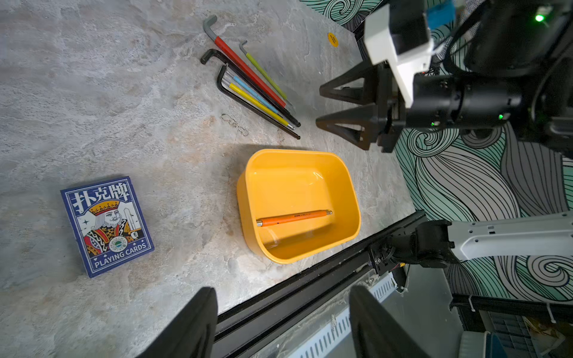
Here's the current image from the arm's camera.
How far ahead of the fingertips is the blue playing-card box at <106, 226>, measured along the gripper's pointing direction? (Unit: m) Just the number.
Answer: 0.112
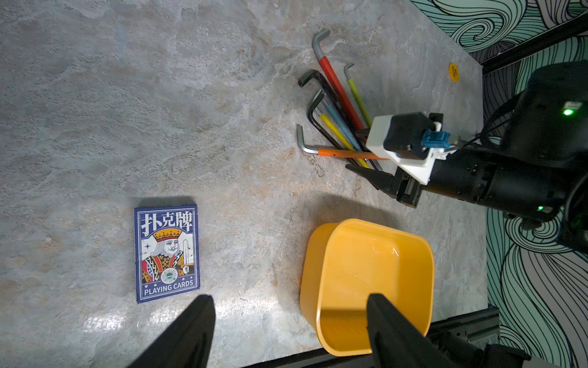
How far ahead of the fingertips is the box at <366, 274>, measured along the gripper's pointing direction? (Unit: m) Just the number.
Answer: 0.200
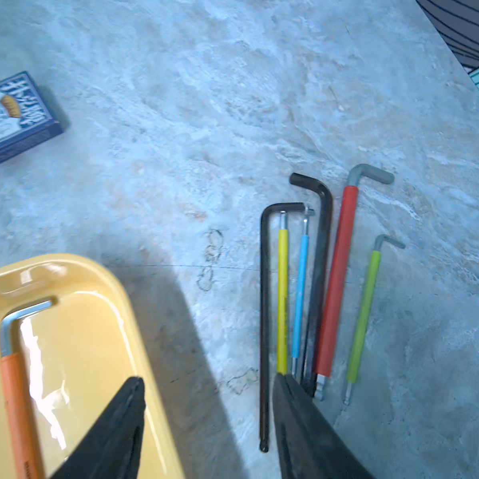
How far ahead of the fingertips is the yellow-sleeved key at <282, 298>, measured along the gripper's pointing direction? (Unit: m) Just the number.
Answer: 0.135
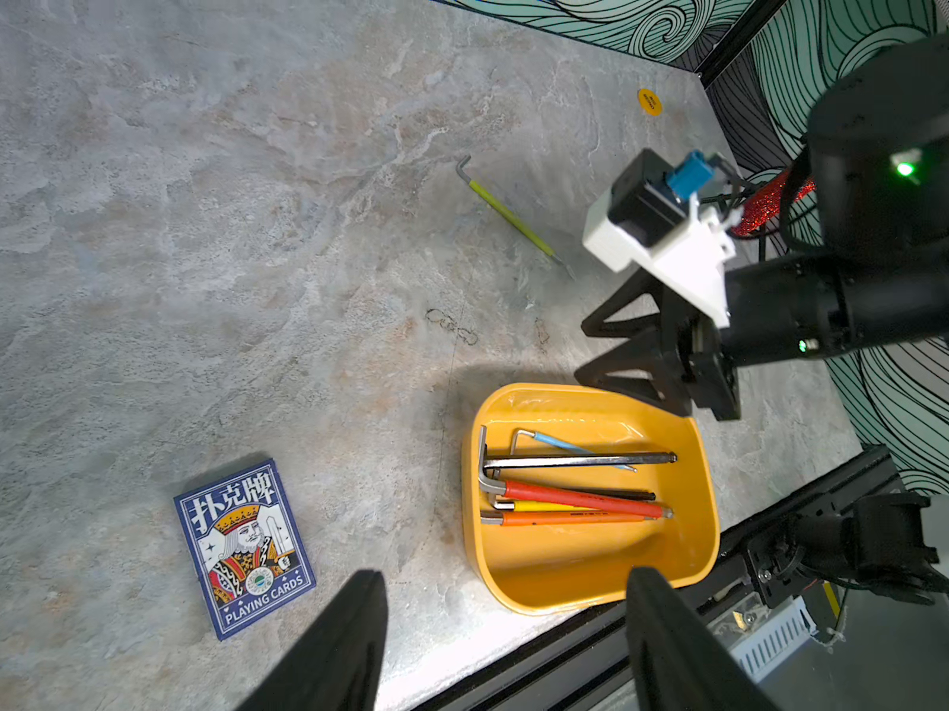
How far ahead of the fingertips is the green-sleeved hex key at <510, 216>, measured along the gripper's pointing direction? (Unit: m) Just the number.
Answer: 0.427
